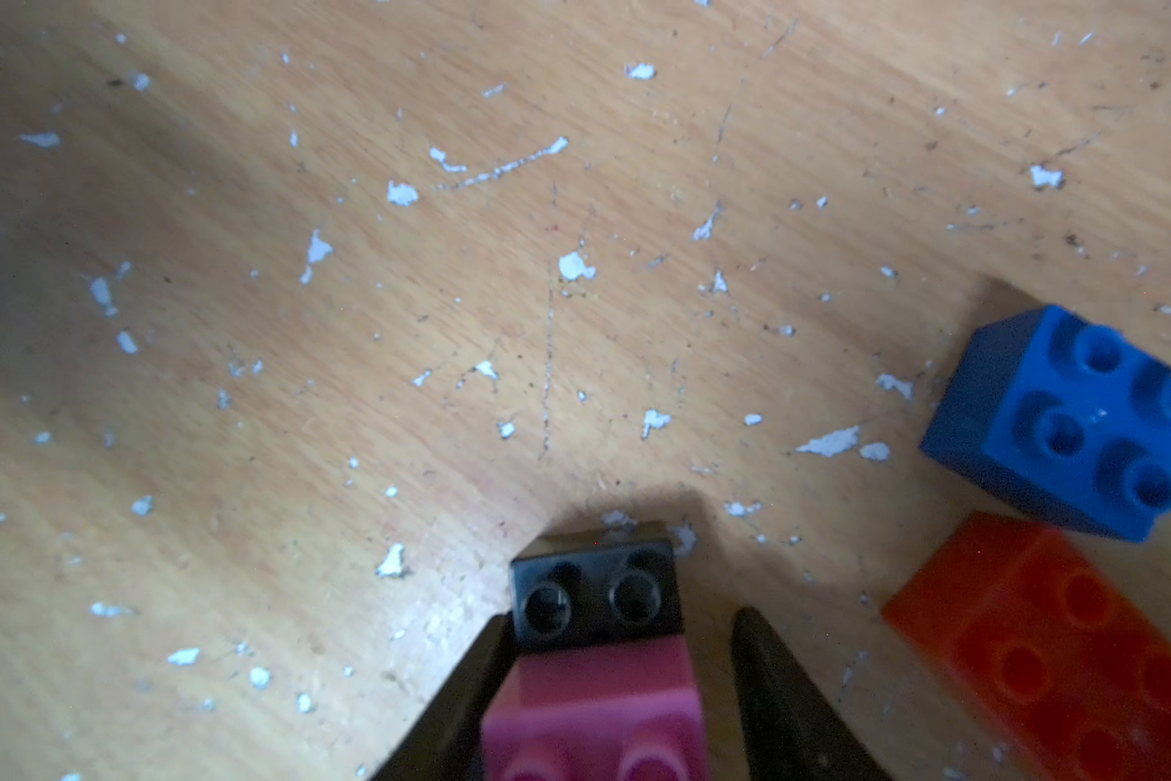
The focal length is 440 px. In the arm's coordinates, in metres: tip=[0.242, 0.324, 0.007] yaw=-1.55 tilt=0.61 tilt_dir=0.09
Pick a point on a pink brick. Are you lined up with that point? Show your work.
Pink brick: pixel (595, 704)
Spot straight below the gripper: (612, 636)
Error right in the image ~ -0.001 m
Error up in the image ~ 0.004 m
Image right, in the arm's axes = (cos(yaw), sin(yaw)) = (cos(-1.55), sin(-1.55)) = (0.021, -1.000)
Image up, in the arm's axes = (-sin(yaw), cos(yaw)) = (1.000, 0.021)
Move = error right * image right + error up * image up = -0.001 * (0.021, -1.000) + 0.004 * (1.000, 0.021) = (0.004, 0.001) m
New position = tip + move = (0.242, 0.324) + (0.004, 0.001) = (0.246, 0.325) m
Distance to move = sqrt(0.004**2 + 0.001**2) = 0.004 m
Lined up (within 0.02 m)? 0.004 < 0.02, so yes
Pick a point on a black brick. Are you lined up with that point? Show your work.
Black brick: pixel (595, 593)
Spot straight below the gripper: (612, 636)
Error right in the image ~ -0.003 m
Error up in the image ~ 0.013 m
Image right, in the arm's axes = (cos(yaw), sin(yaw)) = (cos(-1.55), sin(-1.55)) = (0.021, -1.000)
Image up, in the arm's axes = (-sin(yaw), cos(yaw)) = (1.000, 0.021)
Move = error right * image right + error up * image up = -0.003 * (0.021, -1.000) + 0.013 * (1.000, 0.021) = (0.013, 0.003) m
New position = tip + move = (0.242, 0.324) + (0.013, 0.003) = (0.255, 0.327) m
Distance to move = sqrt(0.013**2 + 0.003**2) = 0.013 m
Lined up (within 0.02 m)? 0.013 < 0.02, so yes
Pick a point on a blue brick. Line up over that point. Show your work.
Blue brick: pixel (1073, 418)
Spot straight below the gripper: (612, 636)
Error right in the image ~ 0.082 m
Error up in the image ~ 0.044 m
Image right, in the arm's axes = (cos(yaw), sin(yaw)) = (cos(-1.55), sin(-1.55)) = (0.021, -1.000)
Image up, in the arm's axes = (-sin(yaw), cos(yaw)) = (1.000, 0.021)
Move = error right * image right + error up * image up = 0.082 * (0.021, -1.000) + 0.044 * (1.000, 0.021) = (0.046, -0.081) m
New position = tip + move = (0.242, 0.324) + (0.046, -0.081) = (0.288, 0.243) m
Distance to move = sqrt(0.046**2 + (-0.081)**2) = 0.093 m
Lined up before moving (within 0.02 m)? 0.093 >= 0.02, so no
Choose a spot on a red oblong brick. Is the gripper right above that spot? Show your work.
Red oblong brick: pixel (1073, 642)
Spot straight below the gripper: (612, 636)
Error right in the image ~ 0.081 m
Error up in the image ~ 0.007 m
Image right, in the arm's axes = (cos(yaw), sin(yaw)) = (cos(-1.55), sin(-1.55)) = (0.021, -1.000)
Image up, in the arm's axes = (-sin(yaw), cos(yaw)) = (1.000, 0.021)
Move = error right * image right + error up * image up = 0.081 * (0.021, -1.000) + 0.007 * (1.000, 0.021) = (0.009, -0.081) m
New position = tip + move = (0.242, 0.324) + (0.009, -0.081) = (0.251, 0.243) m
Distance to move = sqrt(0.009**2 + (-0.081)**2) = 0.081 m
Lined up (within 0.02 m)? 0.081 >= 0.02, so no
